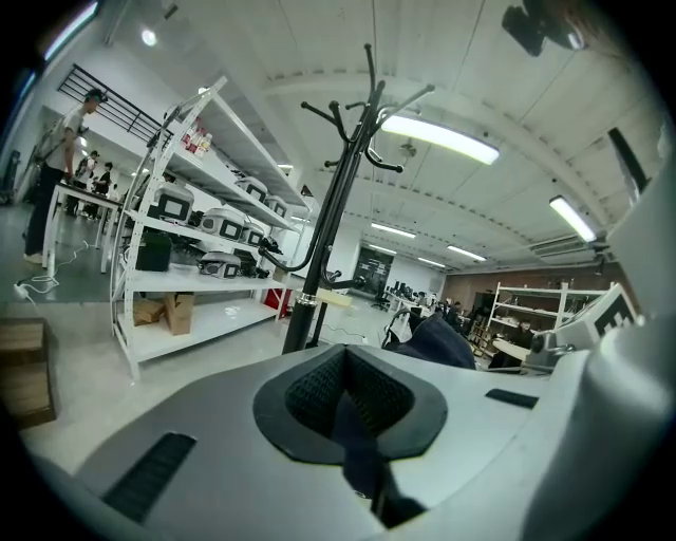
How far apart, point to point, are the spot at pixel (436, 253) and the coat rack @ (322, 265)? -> It's about 5.48 meters.
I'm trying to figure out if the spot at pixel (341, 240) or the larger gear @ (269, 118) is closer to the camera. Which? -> The camera can't see the larger gear from here.
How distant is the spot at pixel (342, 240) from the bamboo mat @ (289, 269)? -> I can't answer that: there isn't a bamboo mat in the photo.
